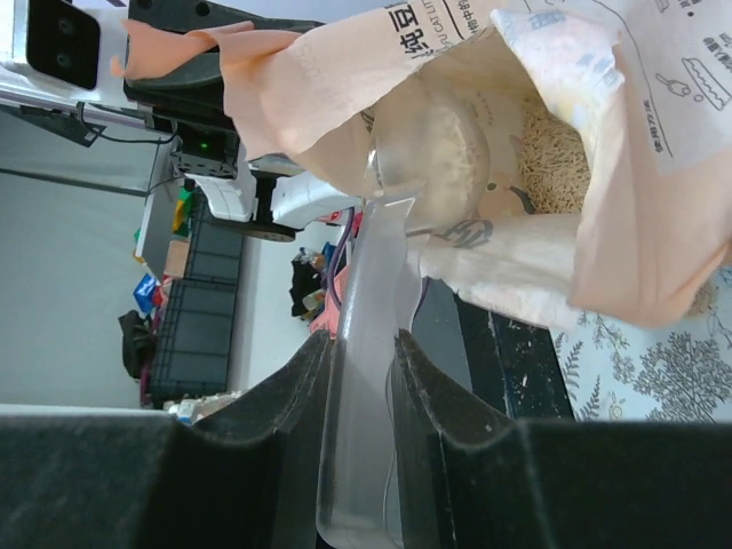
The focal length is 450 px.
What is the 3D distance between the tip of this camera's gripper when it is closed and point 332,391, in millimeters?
26

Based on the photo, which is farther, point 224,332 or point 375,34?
point 224,332

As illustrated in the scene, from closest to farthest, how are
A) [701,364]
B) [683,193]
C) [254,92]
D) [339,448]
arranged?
[339,448] < [683,193] < [254,92] < [701,364]

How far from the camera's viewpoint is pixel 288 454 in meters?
0.069

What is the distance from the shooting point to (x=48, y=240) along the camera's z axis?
259.4 cm

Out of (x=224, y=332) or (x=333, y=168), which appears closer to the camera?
(x=333, y=168)

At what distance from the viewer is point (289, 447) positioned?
0.231 ft

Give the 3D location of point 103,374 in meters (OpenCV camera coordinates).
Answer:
(-1.394, 0.504, 2.362)

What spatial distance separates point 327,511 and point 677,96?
0.588 ft

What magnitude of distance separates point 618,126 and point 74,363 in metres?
2.782

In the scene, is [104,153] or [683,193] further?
[104,153]

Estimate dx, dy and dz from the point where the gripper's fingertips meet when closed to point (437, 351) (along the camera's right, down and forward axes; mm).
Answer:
(88, 69, 401)

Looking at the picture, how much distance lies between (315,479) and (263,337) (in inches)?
95.26

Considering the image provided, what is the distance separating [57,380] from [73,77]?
8.417ft

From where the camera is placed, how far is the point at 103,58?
260 millimetres

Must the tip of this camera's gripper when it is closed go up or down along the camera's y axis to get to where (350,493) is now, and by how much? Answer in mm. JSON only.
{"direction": "down", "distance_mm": 37}

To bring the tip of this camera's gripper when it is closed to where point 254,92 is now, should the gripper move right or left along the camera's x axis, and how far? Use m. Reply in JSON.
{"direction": "left", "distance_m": 0.045}

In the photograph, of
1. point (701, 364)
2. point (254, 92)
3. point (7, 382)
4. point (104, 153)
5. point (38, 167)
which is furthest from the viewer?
point (104, 153)

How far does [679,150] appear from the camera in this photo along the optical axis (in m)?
0.154

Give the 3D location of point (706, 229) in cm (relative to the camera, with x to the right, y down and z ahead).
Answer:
(11.4, -1.7, 14.9)

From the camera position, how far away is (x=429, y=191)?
184mm

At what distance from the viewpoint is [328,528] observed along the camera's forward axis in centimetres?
11.3

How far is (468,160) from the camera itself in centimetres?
18.5

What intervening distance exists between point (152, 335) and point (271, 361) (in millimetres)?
611

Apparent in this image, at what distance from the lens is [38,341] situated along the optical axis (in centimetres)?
233.8

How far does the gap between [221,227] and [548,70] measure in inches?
21.93

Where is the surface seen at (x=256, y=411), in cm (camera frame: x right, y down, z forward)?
(-2.0, 2.3, 8.0)
